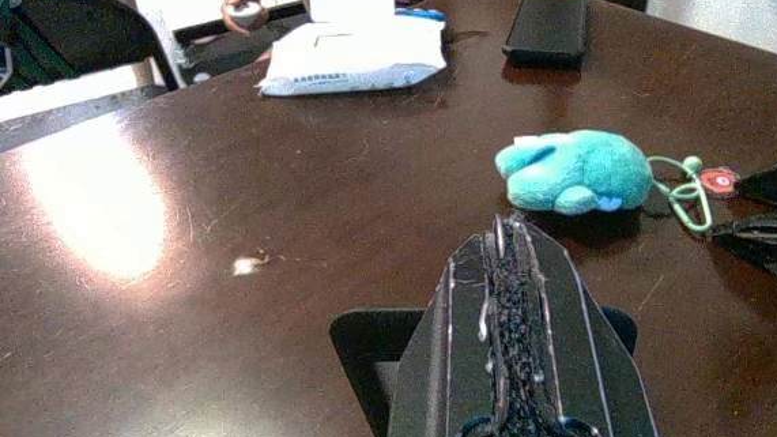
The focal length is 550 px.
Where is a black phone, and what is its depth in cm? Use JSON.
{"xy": [549, 31], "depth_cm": 54.3}
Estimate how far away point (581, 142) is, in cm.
35.2
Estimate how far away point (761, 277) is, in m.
0.310
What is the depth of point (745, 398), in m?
0.254
